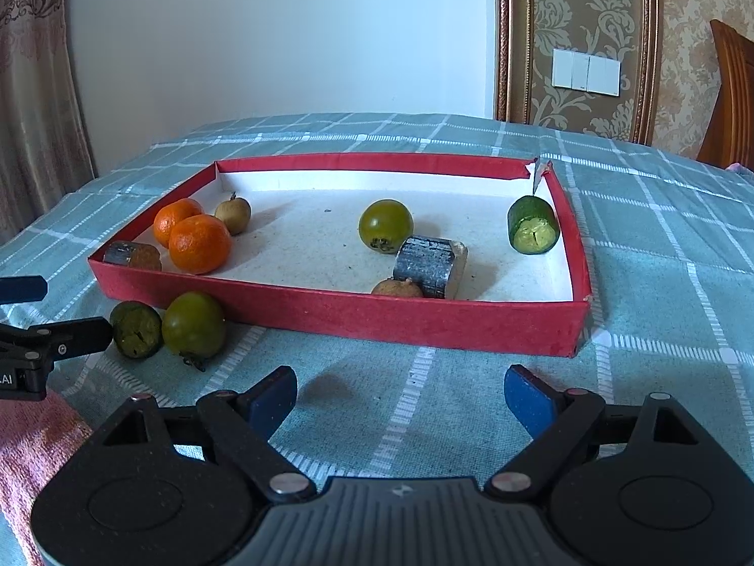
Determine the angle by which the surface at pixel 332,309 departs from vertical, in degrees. around 6 degrees
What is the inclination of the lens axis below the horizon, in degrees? around 37 degrees
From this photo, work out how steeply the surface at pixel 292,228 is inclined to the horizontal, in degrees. around 1 degree
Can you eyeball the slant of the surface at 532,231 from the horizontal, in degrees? around 80 degrees
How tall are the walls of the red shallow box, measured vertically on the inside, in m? around 0.03 m
